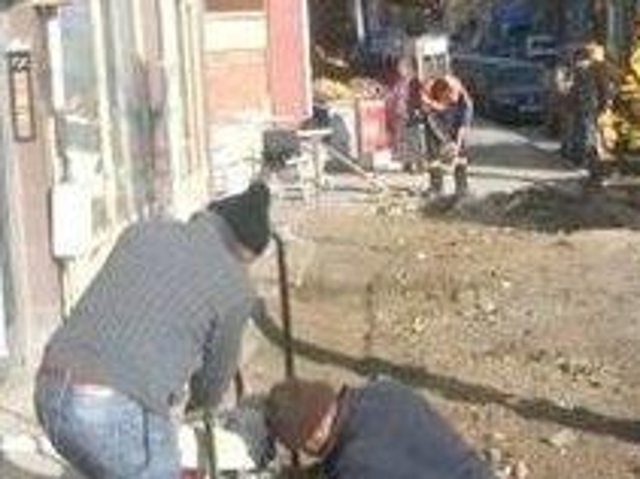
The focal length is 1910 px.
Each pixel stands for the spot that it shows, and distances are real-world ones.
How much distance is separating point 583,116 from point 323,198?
5.12m

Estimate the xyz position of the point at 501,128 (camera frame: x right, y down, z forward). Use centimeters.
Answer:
(382, -233, 4012)

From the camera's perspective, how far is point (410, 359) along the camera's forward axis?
10.5m

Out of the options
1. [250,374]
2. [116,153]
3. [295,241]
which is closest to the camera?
[250,374]

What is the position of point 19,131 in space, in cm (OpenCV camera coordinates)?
(-155, -56, 1008)

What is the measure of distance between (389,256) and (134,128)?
2.65m

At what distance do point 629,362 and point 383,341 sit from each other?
1751 mm

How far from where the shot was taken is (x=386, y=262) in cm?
1570

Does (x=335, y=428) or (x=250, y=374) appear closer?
(x=335, y=428)

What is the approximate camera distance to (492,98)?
41.3 metres

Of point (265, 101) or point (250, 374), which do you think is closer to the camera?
point (250, 374)

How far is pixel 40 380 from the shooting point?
5.50 metres

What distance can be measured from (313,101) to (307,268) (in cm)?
1354

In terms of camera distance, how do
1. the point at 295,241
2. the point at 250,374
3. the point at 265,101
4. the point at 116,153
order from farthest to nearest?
the point at 265,101 > the point at 295,241 > the point at 116,153 > the point at 250,374

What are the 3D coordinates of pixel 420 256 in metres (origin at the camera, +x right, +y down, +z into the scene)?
(0.84, 0.14, 16.05)

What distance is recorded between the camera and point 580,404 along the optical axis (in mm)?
8984

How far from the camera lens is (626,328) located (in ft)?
37.1

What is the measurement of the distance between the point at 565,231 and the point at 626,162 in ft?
13.9

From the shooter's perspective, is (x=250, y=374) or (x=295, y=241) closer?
(x=250, y=374)

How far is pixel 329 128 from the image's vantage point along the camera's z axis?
26.5 metres

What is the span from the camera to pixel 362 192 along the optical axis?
23.6 meters

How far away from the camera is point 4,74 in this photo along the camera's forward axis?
33.0 ft

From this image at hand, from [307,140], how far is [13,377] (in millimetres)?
12726
